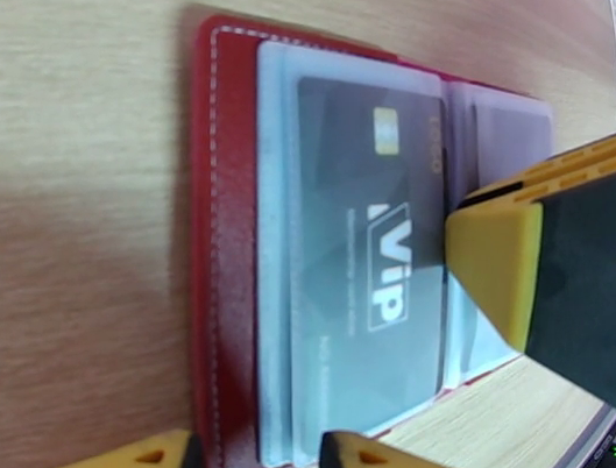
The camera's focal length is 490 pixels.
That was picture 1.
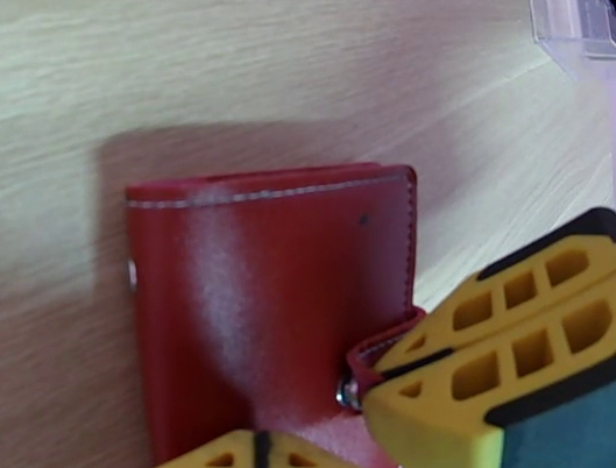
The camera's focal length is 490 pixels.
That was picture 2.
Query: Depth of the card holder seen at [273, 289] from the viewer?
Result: 9.4 cm.
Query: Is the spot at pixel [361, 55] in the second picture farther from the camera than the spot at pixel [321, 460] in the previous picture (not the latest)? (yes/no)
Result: Yes.
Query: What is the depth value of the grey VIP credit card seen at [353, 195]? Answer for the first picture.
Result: 11.0 cm.
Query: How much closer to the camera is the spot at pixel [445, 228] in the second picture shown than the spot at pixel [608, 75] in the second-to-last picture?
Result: 9.9 cm.
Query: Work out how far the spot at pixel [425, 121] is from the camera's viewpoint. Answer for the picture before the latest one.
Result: 12.4 cm.
